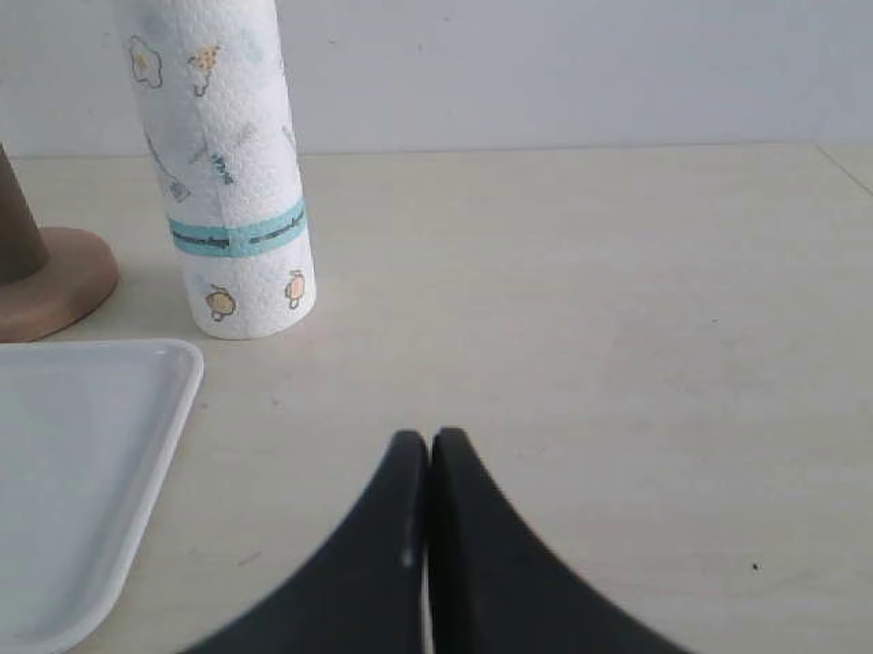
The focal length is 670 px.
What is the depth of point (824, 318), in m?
0.433
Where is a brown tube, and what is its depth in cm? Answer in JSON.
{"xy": [22, 248], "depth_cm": 45.7}
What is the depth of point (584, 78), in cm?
61.5
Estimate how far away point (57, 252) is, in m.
0.487
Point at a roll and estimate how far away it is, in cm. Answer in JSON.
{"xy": [205, 57], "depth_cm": 33.4}
